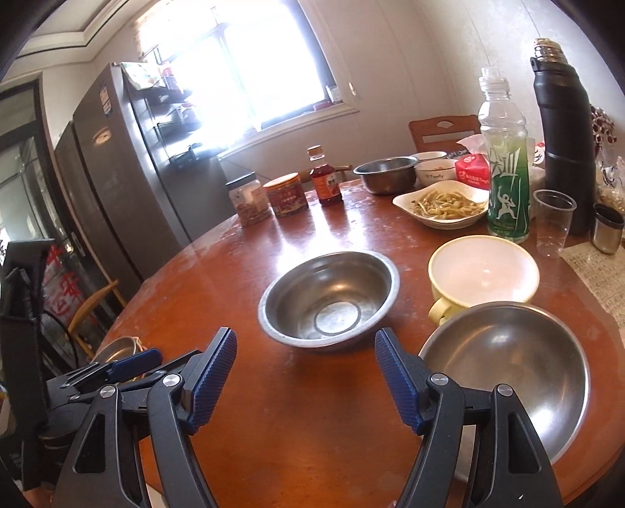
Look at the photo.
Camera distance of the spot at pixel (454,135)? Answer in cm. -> 94.3
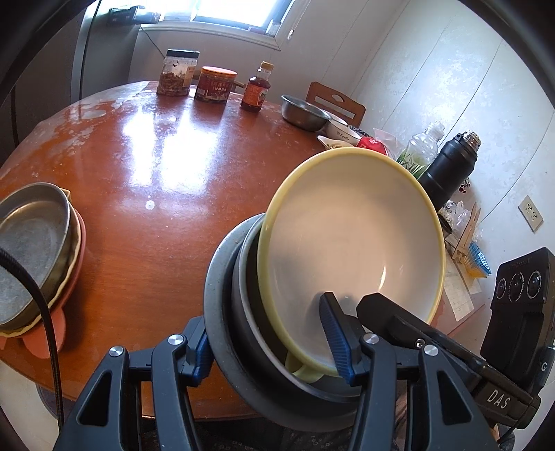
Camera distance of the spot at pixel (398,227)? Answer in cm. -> 13.2
